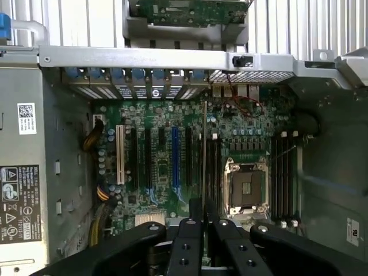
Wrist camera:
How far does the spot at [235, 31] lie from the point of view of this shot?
36.0 centimetres
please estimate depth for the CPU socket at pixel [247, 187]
37.1 centimetres
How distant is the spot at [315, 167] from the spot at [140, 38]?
34.1 centimetres
